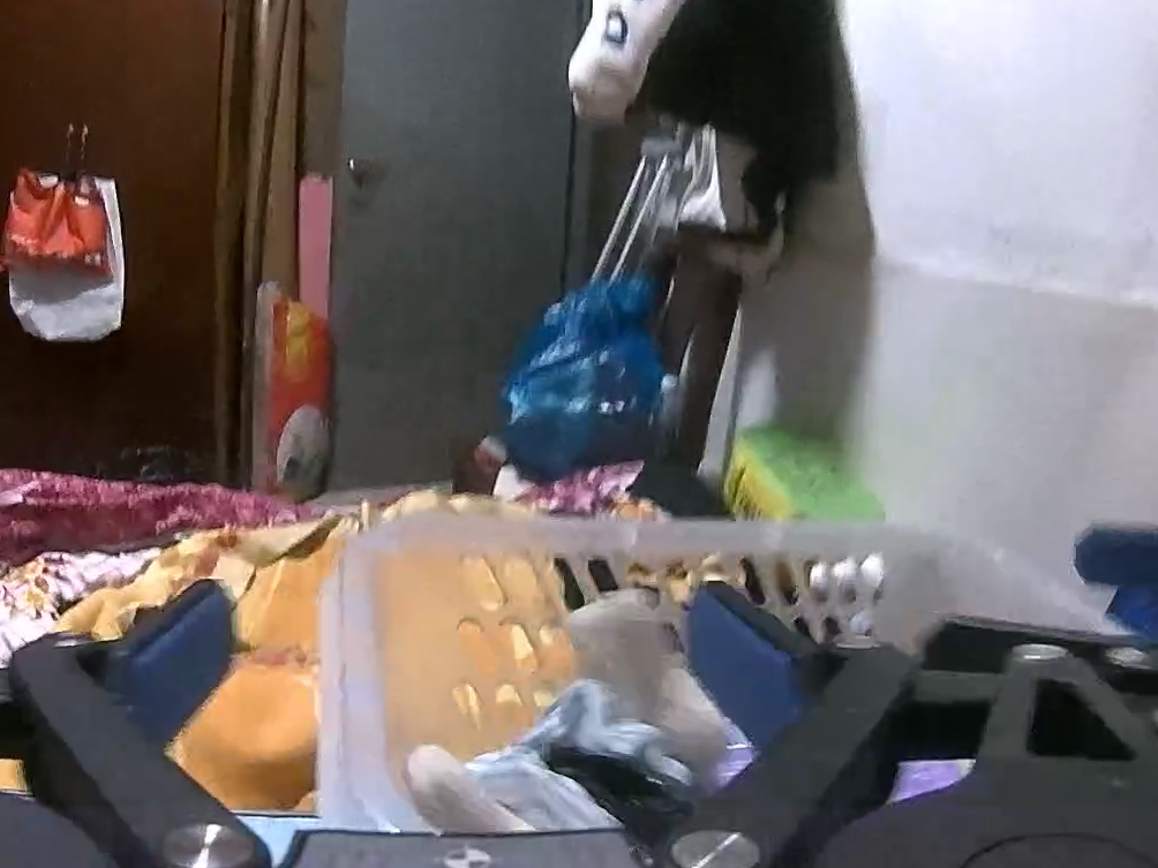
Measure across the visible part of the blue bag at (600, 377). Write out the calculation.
True span ≈ 30.8 cm
Edges: (504, 388), (662, 370)
Apparent span = √((662 − 504)² + (388 − 370)²) = 159 px
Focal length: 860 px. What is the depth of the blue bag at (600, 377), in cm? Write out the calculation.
Distance from the camera = focal length × true span / apparent span = 860 × 30.8 / 159 = 166.6 cm
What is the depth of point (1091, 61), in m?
0.729
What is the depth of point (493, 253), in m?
2.672
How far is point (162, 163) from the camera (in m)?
2.134
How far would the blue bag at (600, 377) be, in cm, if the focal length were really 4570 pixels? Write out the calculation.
Distance from the camera = focal length × true span / apparent span = 4570 × 30.8 / 159 = 885.3 cm
